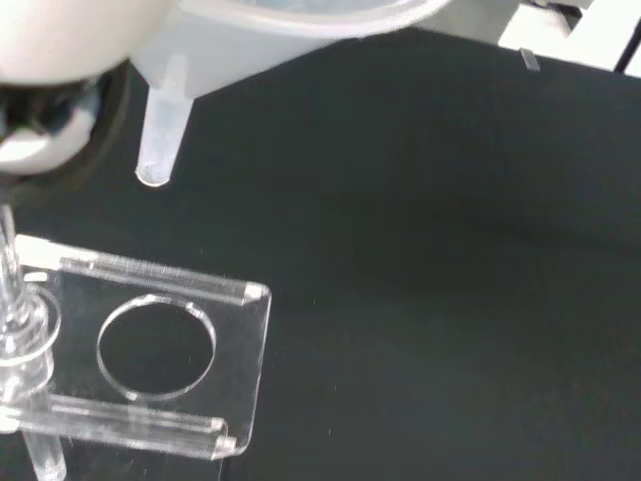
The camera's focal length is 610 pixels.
What's the camera depth reading for the spot at pixel (375, 293)?
1) 20.6 inches 2) 11.5 inches 3) 3.6 inches 4) 6.4 inches
Answer: 1
Quick one: the spot at pixel (219, 241) nearer the lens than the spot at pixel (23, 380)?
1) Yes 2) No
Answer: 2
Looking at this photo, is the spot at pixel (619, 169) farther from the camera than the spot at pixel (339, 434)?
1) No 2) Yes
Answer: 2
What depth does the camera see the spot at pixel (454, 22) at?
1) 79.9 inches 2) 46.7 inches
Answer: 2
What's the distance to the spot at pixel (243, 305) from the camera position?
1) 10.7 inches 2) 21.6 inches
Answer: 1
How far is it from the spot at pixel (619, 169) over to the spot at pixel (219, 241)?
1) 19.1 inches 2) 38.3 inches
Answer: 1
